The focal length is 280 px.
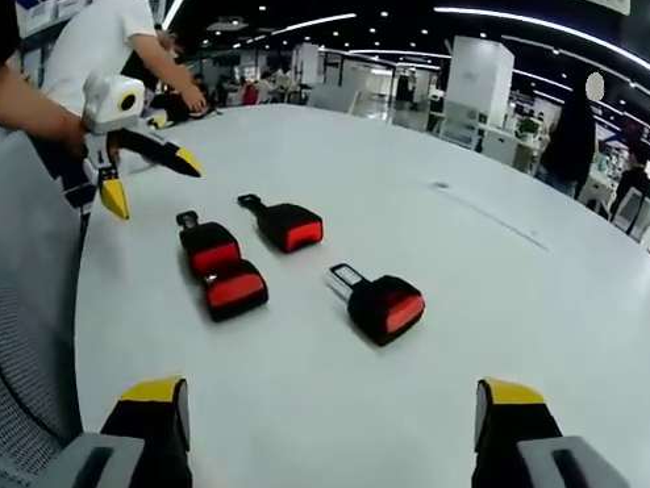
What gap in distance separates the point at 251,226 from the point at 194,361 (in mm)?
203

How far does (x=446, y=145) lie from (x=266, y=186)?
88.8 cm

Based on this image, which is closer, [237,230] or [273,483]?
[273,483]

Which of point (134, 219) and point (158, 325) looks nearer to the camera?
point (158, 325)

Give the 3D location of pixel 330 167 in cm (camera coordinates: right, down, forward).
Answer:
(1.3, -16.1, 57.4)

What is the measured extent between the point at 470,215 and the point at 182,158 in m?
0.481

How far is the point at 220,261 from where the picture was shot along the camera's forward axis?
0.246 meters

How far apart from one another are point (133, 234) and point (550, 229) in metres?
0.808

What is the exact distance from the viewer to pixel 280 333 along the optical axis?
8.21 inches

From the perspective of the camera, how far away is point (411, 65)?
5.389 meters

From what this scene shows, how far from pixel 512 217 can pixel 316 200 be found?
16.70 inches

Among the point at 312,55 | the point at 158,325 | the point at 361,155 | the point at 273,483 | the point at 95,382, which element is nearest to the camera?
the point at 273,483

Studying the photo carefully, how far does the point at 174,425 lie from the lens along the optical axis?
0.060 m

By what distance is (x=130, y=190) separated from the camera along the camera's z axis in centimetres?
44.4

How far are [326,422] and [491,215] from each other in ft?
1.671

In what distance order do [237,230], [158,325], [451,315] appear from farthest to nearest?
[237,230]
[451,315]
[158,325]

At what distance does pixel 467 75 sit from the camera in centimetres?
360.1

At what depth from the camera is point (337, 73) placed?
17.551 feet

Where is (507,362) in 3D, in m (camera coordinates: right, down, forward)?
(0.161, 0.100, 0.191)

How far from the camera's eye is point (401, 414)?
15.4cm

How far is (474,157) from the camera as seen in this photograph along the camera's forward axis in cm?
99.2

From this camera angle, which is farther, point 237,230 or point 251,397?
point 237,230

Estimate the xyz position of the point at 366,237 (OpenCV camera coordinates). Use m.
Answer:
(0.053, -0.009, 0.353)
